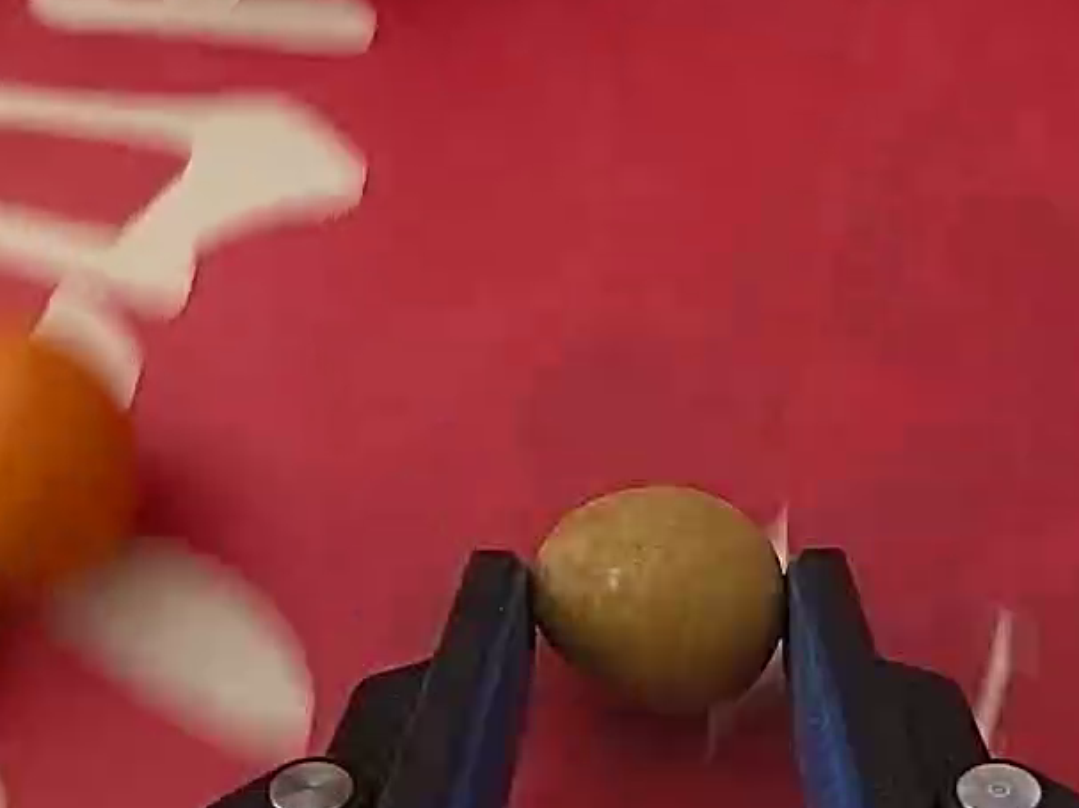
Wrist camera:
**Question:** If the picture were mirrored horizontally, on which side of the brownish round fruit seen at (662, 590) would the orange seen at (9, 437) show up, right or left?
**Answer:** Right

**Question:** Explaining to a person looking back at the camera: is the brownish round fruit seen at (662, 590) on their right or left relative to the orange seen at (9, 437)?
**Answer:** Left

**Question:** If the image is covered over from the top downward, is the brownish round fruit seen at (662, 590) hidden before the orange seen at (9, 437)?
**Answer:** No

